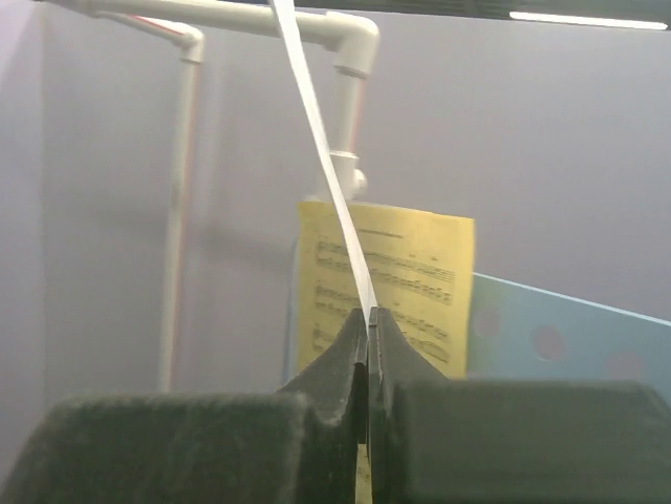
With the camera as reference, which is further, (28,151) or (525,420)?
(28,151)

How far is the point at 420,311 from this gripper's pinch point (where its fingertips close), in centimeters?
18.1

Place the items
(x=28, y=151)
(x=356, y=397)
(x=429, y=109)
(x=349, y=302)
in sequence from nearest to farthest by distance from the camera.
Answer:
(x=356, y=397), (x=349, y=302), (x=429, y=109), (x=28, y=151)

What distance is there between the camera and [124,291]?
0.887 meters

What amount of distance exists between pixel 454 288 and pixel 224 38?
23.99 inches

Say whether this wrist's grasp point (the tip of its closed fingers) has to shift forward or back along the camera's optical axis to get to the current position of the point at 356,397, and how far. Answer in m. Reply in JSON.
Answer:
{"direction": "back", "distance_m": 0.074}

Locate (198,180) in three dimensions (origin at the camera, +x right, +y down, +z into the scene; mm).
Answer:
(-228, -121, 789)

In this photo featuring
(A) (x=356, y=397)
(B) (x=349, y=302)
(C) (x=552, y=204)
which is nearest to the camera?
(A) (x=356, y=397)

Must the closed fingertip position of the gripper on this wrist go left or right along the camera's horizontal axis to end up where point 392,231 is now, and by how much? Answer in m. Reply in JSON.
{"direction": "right", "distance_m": 0.032}

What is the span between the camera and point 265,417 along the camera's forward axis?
0.033 metres

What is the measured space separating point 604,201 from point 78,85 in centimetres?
88.9

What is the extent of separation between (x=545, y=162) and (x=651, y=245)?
6.49 inches

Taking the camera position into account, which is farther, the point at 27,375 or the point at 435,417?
the point at 27,375

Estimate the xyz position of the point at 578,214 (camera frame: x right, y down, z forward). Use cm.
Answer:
(31.1, -4.8, 55.6)

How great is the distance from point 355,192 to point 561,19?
351mm

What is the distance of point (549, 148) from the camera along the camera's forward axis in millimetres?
560

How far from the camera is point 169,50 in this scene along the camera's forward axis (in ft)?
2.500

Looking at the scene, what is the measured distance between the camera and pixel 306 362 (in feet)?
1.448

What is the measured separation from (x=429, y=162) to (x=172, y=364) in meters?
0.580

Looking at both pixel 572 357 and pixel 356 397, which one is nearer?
pixel 356 397

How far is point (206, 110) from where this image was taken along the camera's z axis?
76.0cm

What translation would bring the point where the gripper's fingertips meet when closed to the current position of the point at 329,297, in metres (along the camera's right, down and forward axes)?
(-0.016, 0.021, 0.264)

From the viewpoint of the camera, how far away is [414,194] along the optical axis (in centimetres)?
64.3

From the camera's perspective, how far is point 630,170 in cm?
52.5

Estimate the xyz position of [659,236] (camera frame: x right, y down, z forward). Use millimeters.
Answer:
(398, -19, 520)

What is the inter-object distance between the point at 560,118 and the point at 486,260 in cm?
20.6

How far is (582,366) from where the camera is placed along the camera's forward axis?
0.761ft
